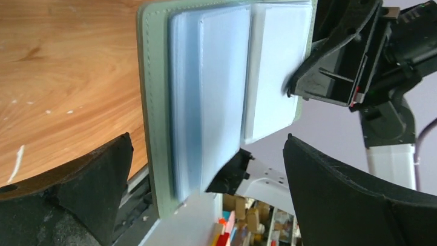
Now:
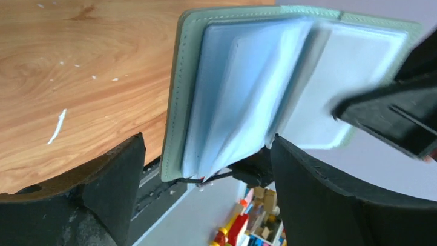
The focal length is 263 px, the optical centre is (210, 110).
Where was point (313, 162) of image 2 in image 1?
on the gripper
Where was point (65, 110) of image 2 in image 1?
[23, 146]
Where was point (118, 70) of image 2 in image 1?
[72, 103]
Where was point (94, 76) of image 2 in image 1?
[48, 111]
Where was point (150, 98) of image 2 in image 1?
[107, 126]
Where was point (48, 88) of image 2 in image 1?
[3, 127]
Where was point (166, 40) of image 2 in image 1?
[115, 71]
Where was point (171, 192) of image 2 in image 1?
[144, 218]
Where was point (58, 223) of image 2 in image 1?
on the gripper
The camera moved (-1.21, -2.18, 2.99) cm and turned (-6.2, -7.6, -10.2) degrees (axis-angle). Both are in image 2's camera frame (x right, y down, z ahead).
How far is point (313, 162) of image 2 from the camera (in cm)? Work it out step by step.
In image 1: it moves with the camera, so can't triangulate
Depth by eye ~ 10.4 cm
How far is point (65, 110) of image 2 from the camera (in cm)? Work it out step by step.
In image 1: (23, 146)
Lens distortion: small
Corrected for the turn = (23, 146) rotated by (6.2, 7.6, 10.2) degrees = (71, 88)
Shift in y = 88 - 110 = -22 px
Pixels from centre = 88 - 110 = -22 px
Depth = (focal length * move down - pixels from centre * move ahead) / shift = (263 * (-2.18) - (-22) * 2.99) / (-22) = (-573.34 - (-65.78)) / (-22) = -507.56 / (-22) = 23.1 cm
